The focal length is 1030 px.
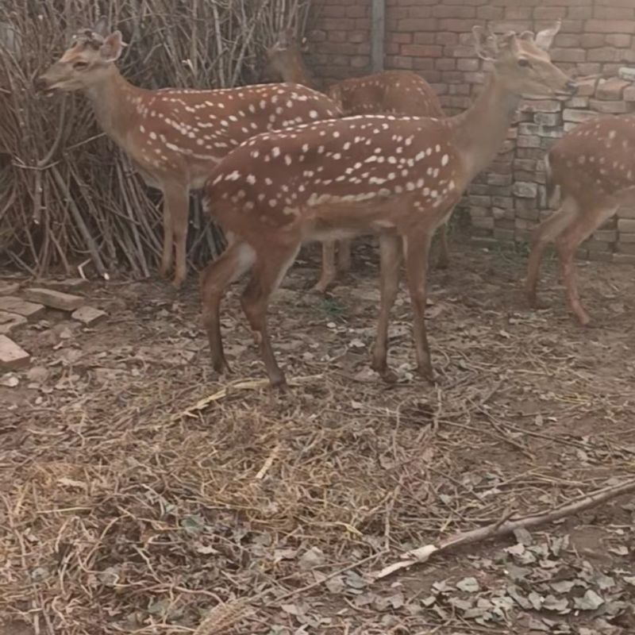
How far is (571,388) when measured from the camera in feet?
15.1

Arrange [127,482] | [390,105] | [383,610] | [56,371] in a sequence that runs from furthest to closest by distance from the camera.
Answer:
1. [390,105]
2. [56,371]
3. [127,482]
4. [383,610]

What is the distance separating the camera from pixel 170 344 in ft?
16.8

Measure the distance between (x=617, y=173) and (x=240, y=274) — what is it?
217 centimetres

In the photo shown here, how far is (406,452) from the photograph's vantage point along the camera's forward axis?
12.9ft

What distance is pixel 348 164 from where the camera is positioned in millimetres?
4285

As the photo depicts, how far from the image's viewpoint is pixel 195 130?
552cm

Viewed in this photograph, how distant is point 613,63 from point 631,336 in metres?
2.08

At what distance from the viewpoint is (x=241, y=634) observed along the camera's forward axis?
290cm

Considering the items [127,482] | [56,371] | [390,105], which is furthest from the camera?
[390,105]

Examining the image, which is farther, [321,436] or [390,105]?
[390,105]

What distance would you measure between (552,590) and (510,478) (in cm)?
72

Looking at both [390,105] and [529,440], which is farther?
[390,105]

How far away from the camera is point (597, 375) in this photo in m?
4.77

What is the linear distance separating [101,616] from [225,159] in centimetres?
205

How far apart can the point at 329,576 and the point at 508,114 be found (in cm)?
250

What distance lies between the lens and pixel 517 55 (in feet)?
16.0

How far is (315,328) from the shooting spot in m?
5.37

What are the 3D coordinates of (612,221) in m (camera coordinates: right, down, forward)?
(1.87, -0.61, 6.55)

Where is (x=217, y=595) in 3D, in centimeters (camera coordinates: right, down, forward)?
(-30, 83, 306)

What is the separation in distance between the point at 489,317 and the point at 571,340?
505 millimetres

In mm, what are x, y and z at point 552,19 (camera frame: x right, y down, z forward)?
(1510, -1912, 6613)

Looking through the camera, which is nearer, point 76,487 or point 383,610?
point 383,610
